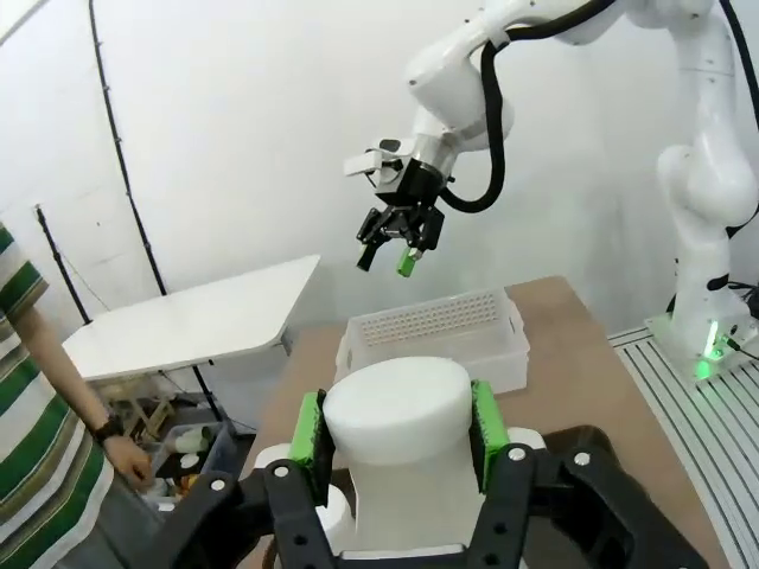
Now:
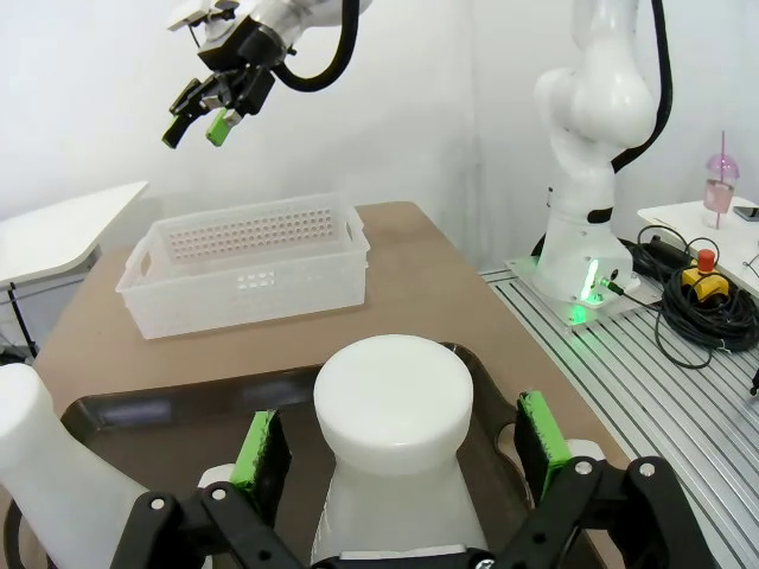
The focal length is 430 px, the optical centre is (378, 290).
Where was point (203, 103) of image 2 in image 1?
[384, 231]
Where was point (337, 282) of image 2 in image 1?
[505, 374]
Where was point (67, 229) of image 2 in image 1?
[253, 306]
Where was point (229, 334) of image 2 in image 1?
hidden
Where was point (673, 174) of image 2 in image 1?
out of view
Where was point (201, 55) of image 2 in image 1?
[378, 195]
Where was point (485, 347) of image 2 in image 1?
[615, 423]
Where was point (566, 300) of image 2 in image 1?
[692, 357]
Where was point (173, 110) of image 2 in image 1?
[361, 239]
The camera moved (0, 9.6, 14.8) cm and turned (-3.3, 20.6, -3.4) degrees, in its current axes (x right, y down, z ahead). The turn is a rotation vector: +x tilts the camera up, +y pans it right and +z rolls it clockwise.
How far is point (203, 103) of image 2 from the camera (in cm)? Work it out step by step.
In image 1: (384, 231)
Lens distortion: too large to triangulate
Estimated depth ~ 45.7 cm
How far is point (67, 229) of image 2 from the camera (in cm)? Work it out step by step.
In image 1: (253, 306)
Lens distortion: too large to triangulate
Estimated depth ~ 83.1 cm
